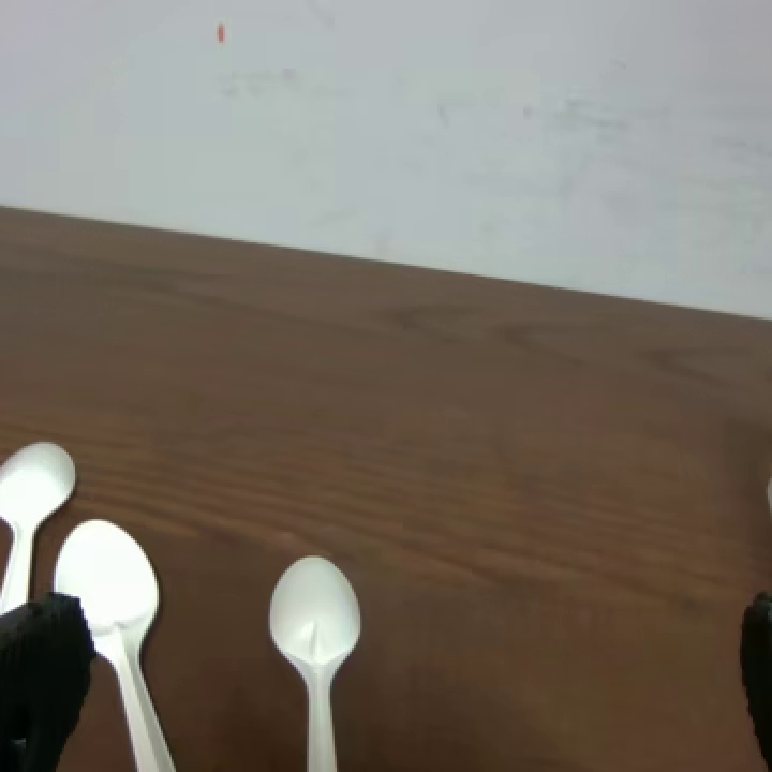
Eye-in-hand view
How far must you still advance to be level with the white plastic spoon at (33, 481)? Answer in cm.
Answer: 20.9 cm
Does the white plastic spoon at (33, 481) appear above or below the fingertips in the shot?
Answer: Above
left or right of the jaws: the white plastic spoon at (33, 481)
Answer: Left
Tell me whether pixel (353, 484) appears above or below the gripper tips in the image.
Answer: Above
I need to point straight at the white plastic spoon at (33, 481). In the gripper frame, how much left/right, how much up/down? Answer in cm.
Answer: Left: 18.1 cm, down: 11.6 cm
